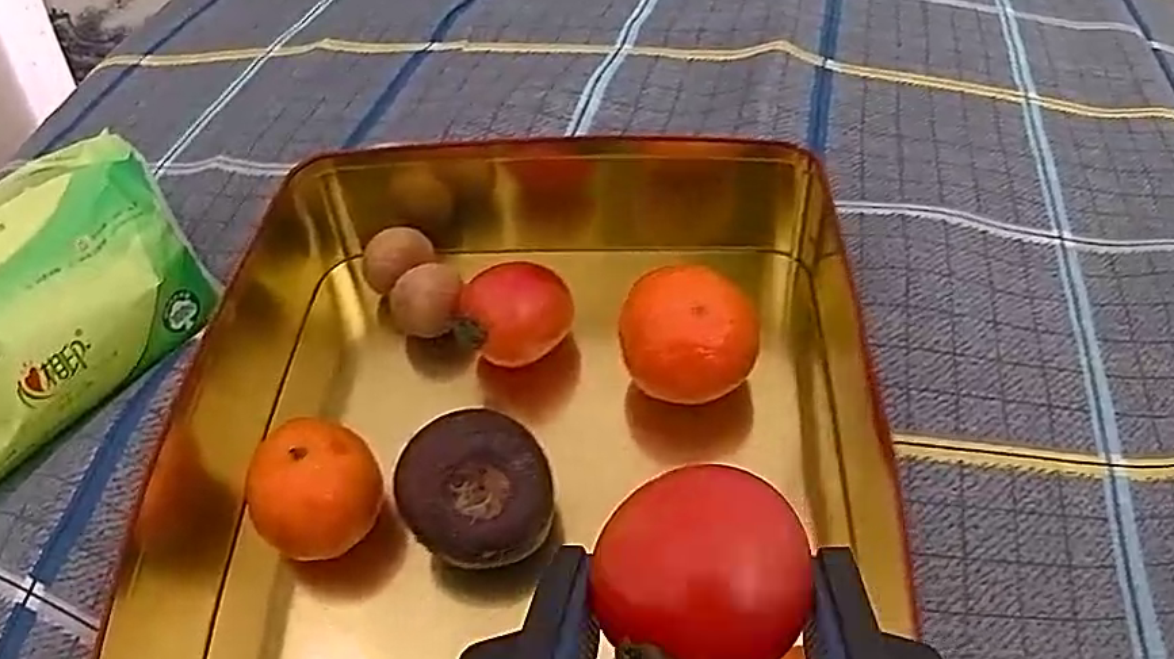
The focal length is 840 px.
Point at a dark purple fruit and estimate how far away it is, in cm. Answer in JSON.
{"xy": [471, 481], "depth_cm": 20.1}
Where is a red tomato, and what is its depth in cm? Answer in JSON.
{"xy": [704, 560], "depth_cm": 10.0}
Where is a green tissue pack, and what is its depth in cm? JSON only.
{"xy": [65, 279], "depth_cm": 21.5}
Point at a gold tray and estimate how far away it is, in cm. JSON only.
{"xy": [237, 658], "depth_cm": 18.8}
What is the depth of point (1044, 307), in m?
0.284
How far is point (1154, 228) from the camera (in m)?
0.317
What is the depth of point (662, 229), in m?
0.284
